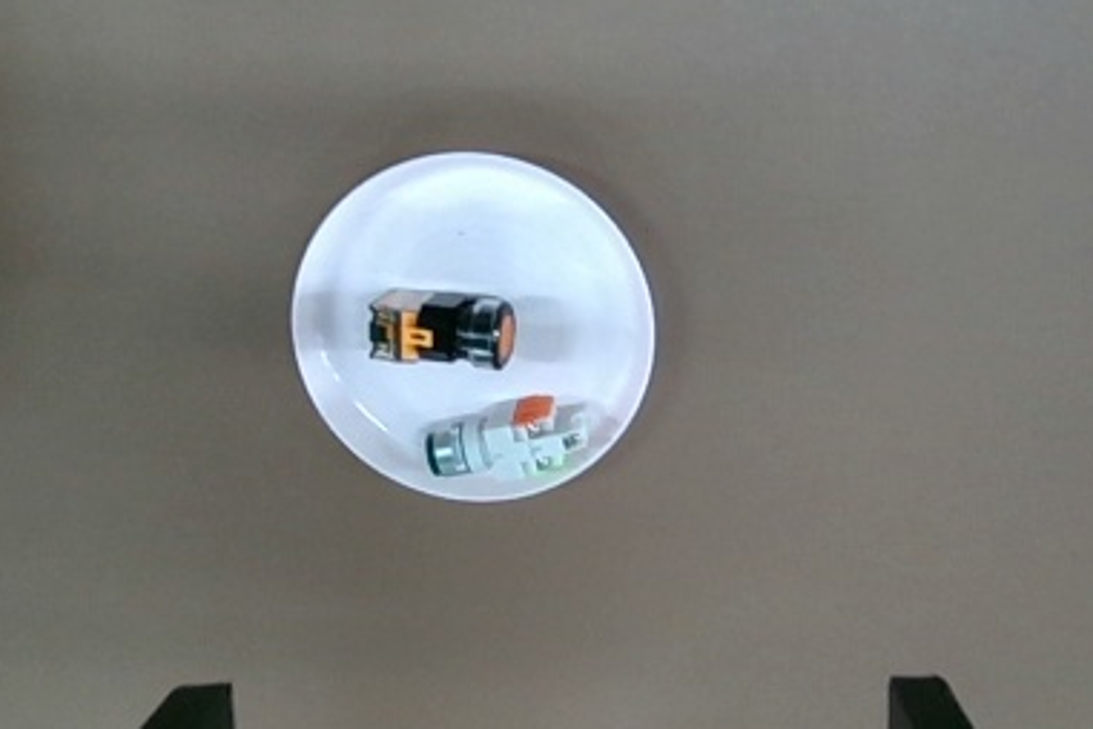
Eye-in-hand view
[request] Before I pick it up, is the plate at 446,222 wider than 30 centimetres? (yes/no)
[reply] No
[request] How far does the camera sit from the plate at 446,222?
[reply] Roughly 22.2 inches
